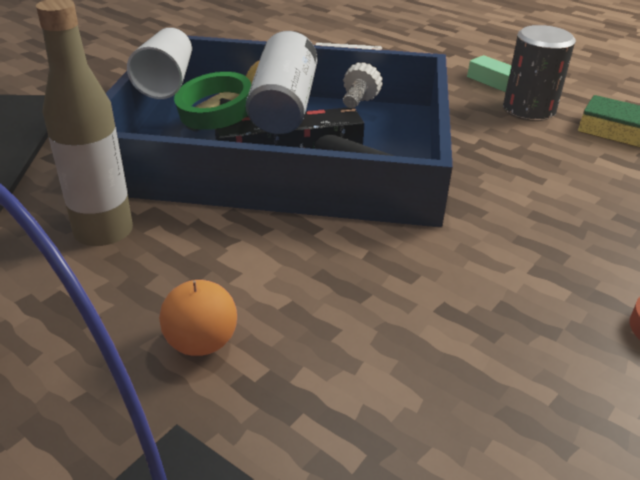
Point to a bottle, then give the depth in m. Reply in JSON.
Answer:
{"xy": [82, 133], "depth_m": 0.590}

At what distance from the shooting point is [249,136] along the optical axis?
77.8cm

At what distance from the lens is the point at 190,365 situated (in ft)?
1.781

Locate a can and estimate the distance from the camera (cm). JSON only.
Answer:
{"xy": [282, 83], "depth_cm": 71.2}

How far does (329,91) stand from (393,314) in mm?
444

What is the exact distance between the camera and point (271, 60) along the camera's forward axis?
0.745 metres

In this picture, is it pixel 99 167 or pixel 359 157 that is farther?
pixel 359 157

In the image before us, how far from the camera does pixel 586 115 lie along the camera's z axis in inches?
34.32

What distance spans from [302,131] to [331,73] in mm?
170

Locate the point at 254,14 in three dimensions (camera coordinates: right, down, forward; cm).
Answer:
(-12.2, -41.9, 122.9)

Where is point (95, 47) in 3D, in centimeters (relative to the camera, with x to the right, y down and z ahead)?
(-36.7, -31.5, 108.2)

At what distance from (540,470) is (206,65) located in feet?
2.297

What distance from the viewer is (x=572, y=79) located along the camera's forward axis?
1.028 m

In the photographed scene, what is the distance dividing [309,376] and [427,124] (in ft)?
1.531

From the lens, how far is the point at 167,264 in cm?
64.5

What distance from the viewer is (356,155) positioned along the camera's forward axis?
674 mm

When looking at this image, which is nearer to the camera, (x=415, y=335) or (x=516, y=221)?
(x=415, y=335)

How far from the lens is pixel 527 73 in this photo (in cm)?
87.4
